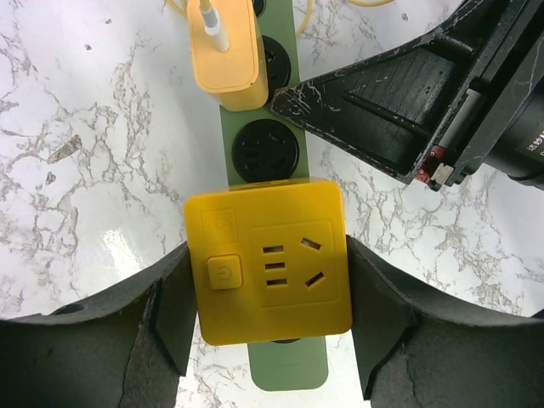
[request] Please report the distance between the lens and the spot at (460, 114).
[reply] 149 mm.
[request] How much farther away does the spot at (531, 279) sit than the spot at (436, 98)?
[reply] 177 mm.
[request] How much is the distance from the spot at (531, 279) to the spot at (103, 170)?
[reply] 398 mm.
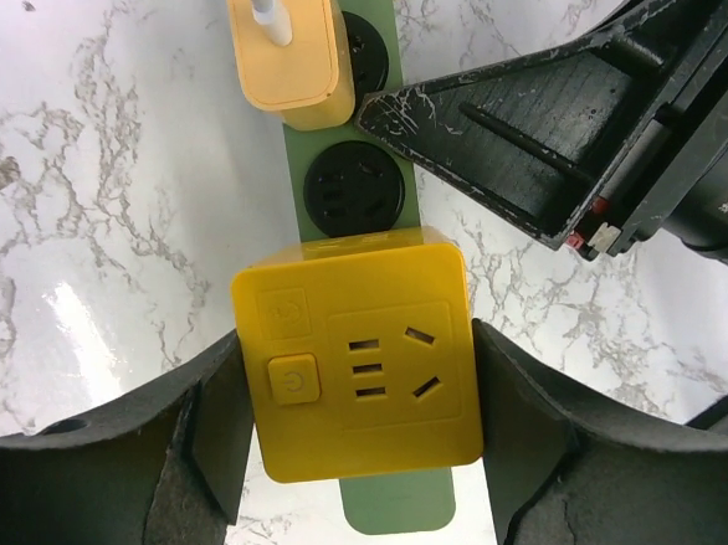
[request] Please report the distance between the lens and the spot at (150, 529).
[reply] 73 mm.
[request] How much farther away does the spot at (66, 301) sit than the spot at (655, 173)?
[reply] 60 mm.
[request] How much is the distance from the spot at (588, 145) to the spot at (519, 364)?
[reply] 86 mm.
